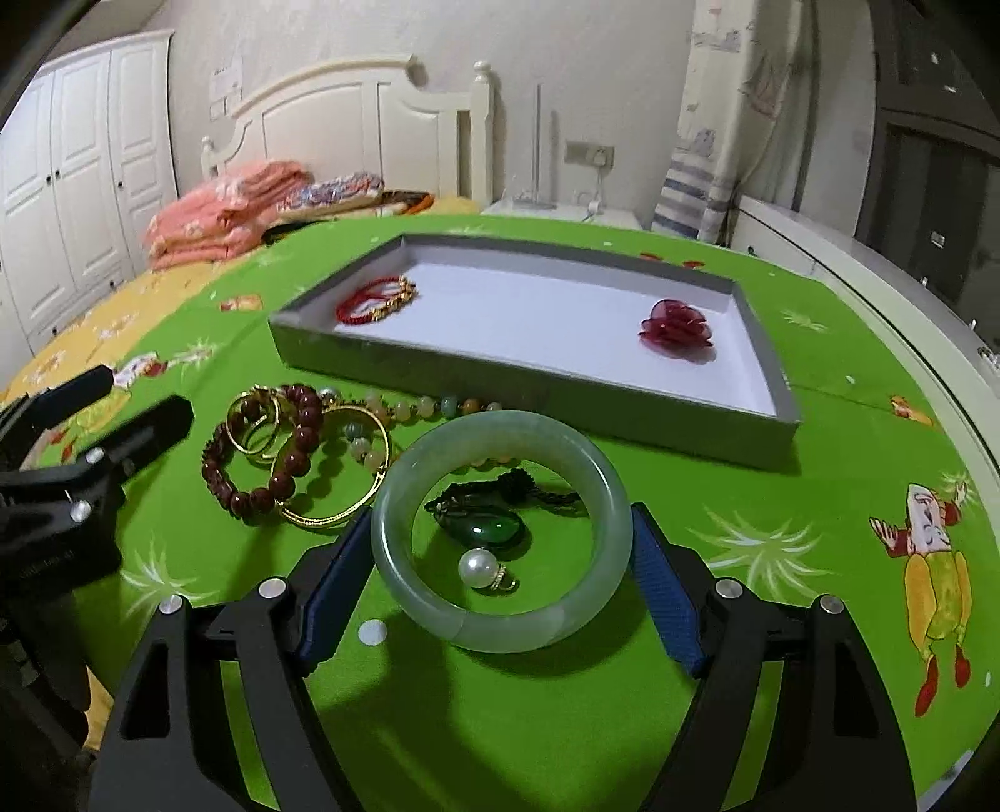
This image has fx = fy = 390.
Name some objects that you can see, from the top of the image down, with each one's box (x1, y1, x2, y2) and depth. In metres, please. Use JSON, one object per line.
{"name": "pink folded blanket", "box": [144, 161, 312, 262], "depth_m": 1.011}
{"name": "grey shallow box", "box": [270, 234, 799, 468], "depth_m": 0.240}
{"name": "red braided bracelet", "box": [336, 276, 417, 325], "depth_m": 0.256}
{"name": "dark red flower ornament", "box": [639, 299, 712, 349], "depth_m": 0.216}
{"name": "dark red bead bracelet", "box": [202, 384, 323, 520], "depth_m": 0.163}
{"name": "green stone pendant", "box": [436, 505, 526, 551], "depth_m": 0.134}
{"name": "white pearl pendant", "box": [458, 548, 500, 589], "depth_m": 0.119}

